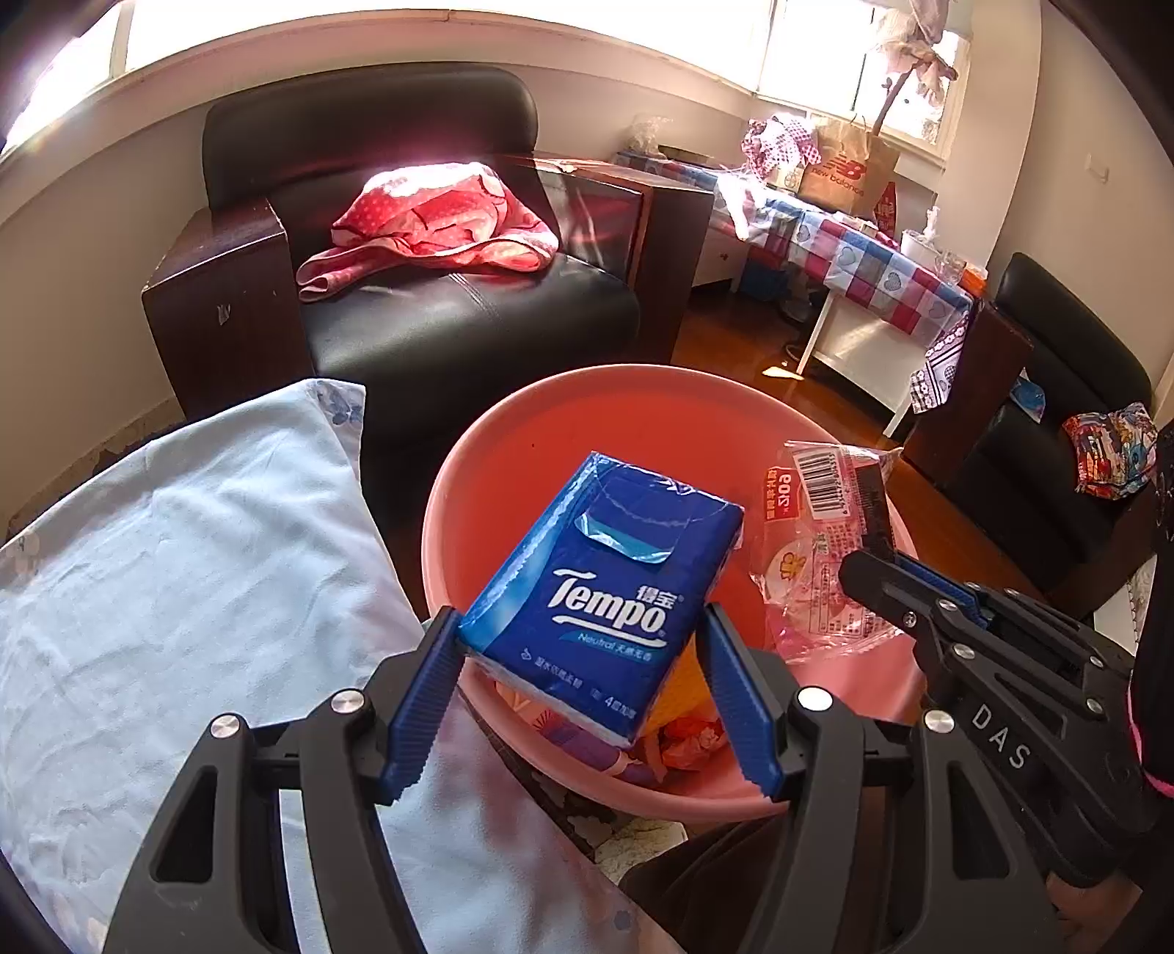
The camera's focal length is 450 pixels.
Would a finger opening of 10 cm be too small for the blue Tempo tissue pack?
no
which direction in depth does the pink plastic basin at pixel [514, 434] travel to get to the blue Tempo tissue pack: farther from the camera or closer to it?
closer
